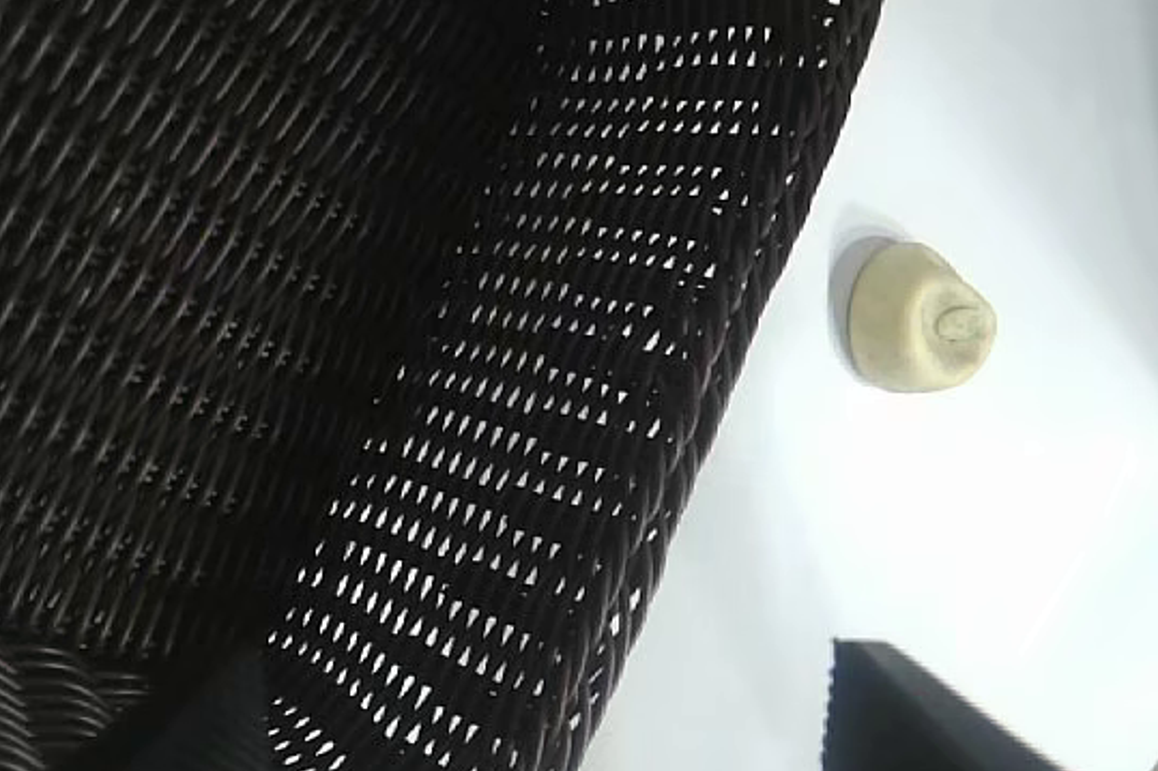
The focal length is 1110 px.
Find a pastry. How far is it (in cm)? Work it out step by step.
Pixel: (909, 316)
Edge pixels: (857, 278), (967, 377)
Size in the image = √((967 - 857)² + (377 - 278)²) = 148 px
Physical size ≈ 5.8 cm
Distance from the camera = focal length × physical size / size in the image = 1110 × 5.8 / 148 = 43.5 cm
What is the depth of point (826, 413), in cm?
44.3
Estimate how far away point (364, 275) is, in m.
0.32
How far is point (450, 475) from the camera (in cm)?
30.4
